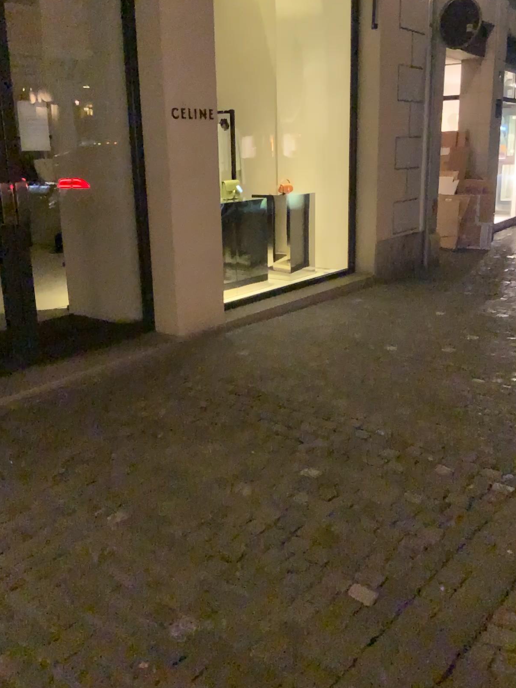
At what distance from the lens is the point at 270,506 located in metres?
2.95

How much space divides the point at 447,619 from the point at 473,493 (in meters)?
0.90

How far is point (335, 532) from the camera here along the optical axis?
9.03ft

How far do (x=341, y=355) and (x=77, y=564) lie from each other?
9.23ft

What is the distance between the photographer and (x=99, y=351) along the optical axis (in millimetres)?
4820

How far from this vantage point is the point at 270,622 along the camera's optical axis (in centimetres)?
224

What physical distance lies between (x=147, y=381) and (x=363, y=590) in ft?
7.78

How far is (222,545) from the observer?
105 inches

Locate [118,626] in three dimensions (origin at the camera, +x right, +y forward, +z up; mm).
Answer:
(-443, 2224, -899)

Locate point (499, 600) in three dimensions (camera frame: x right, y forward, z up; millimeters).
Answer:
(811, 2323, -860)

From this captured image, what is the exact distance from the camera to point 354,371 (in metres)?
4.61

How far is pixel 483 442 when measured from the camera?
3.56m

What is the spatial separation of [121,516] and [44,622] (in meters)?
0.67

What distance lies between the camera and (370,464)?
10.9 feet

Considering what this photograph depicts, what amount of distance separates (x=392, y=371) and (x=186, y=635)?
277cm

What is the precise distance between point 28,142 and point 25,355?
1367mm

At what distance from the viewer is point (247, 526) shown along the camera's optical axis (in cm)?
280

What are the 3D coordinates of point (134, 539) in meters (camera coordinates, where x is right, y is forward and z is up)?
(-0.48, 2.70, -0.76)

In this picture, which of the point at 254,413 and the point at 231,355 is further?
the point at 231,355
